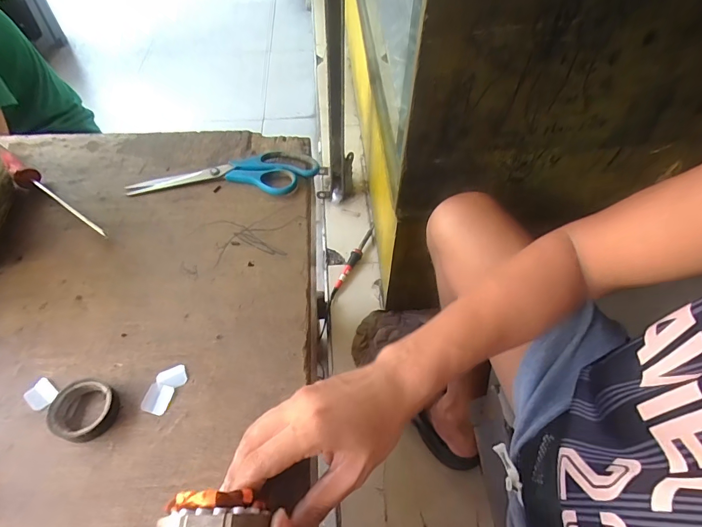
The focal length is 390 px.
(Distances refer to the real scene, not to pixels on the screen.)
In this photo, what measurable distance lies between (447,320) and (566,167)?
411 mm

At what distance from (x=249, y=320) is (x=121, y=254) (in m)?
0.171

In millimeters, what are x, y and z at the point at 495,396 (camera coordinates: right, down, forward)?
(208, 191, 565)

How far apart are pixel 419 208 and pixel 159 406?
477 millimetres

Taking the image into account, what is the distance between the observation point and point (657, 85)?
50.3 centimetres

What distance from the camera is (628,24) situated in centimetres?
44.2

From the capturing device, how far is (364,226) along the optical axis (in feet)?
3.659

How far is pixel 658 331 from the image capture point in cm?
30.0

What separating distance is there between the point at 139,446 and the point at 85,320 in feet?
0.471

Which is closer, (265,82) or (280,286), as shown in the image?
(280,286)

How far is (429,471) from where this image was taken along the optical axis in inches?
29.32

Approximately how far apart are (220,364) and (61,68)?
268.1 centimetres

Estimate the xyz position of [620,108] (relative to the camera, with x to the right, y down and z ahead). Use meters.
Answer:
(0.364, -0.210, 0.530)

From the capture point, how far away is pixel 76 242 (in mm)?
434

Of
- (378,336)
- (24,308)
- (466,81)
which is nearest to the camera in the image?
(24,308)

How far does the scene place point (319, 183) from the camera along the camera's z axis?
4.115 ft

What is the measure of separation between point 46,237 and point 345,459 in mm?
409

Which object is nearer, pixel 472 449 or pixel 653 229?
pixel 653 229

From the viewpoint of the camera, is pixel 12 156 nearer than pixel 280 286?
No

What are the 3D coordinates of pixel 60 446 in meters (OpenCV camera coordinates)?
(-0.234, 0.147, 0.316)

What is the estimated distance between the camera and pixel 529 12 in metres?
0.413

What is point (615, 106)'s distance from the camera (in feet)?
1.733

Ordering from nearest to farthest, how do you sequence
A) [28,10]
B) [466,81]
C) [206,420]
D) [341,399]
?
[341,399], [206,420], [466,81], [28,10]
